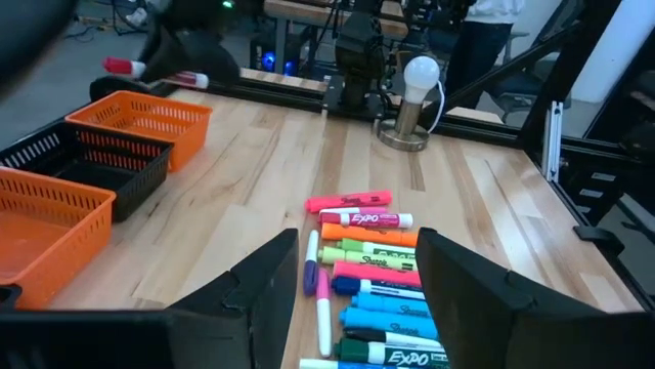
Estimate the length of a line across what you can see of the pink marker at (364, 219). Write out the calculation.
True size ~ 11.7 cm
Edges: (319, 218), (411, 221)
Size in pixels = sqrt((411 - 319)**2 + (221 - 218)**2) = 92 px
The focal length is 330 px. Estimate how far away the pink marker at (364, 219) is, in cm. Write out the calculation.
Distance from the camera = focal length * true size / size in pixels = 330 * 11.7 / 92 = 42.0 cm
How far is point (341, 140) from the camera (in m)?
0.59
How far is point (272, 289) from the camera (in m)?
0.07
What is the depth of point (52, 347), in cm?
3.6
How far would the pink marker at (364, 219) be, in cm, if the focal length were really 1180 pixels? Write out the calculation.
Distance from the camera = focal length * true size / size in pixels = 1180 * 11.7 / 92 = 150.1 cm
